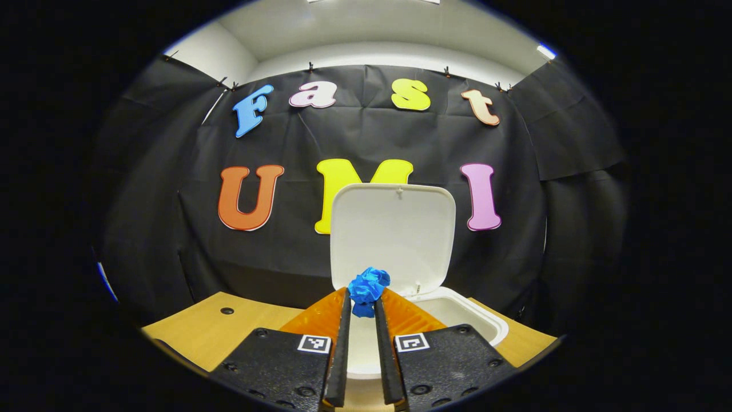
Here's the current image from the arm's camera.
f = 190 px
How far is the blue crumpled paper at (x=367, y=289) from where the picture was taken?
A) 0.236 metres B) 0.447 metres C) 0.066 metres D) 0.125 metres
D
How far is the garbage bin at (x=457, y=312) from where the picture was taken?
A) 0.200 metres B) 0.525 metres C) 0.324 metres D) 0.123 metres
A
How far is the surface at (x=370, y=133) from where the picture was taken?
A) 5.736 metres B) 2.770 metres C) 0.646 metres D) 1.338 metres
C
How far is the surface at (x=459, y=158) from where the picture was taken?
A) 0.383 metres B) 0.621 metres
B
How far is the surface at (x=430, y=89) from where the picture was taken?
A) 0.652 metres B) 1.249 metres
A
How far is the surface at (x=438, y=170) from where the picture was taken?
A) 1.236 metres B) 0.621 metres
B
